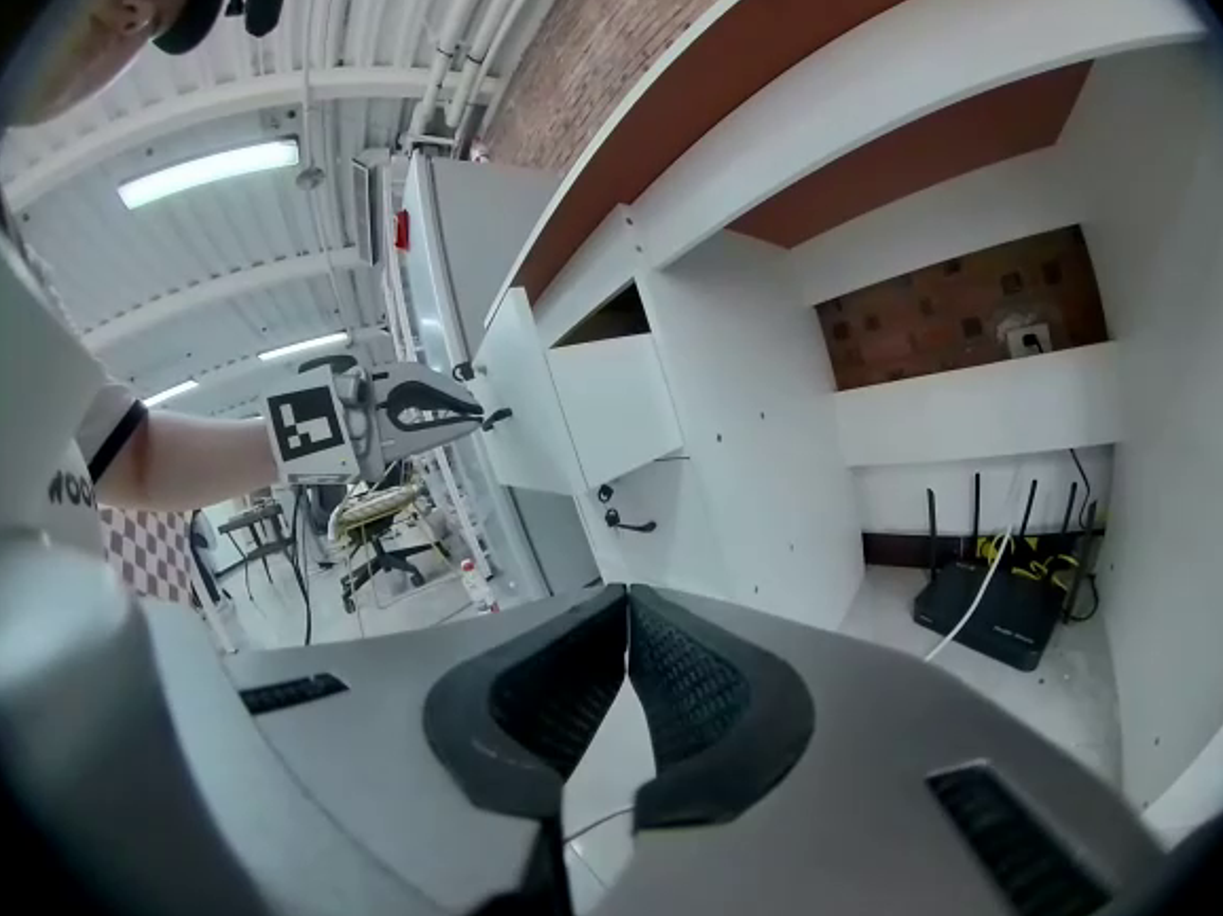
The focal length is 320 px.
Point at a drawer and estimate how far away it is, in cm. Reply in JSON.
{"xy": [612, 405], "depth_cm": 27.9}
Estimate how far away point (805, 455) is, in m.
0.447
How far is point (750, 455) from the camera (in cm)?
35.9
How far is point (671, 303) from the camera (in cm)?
31.1
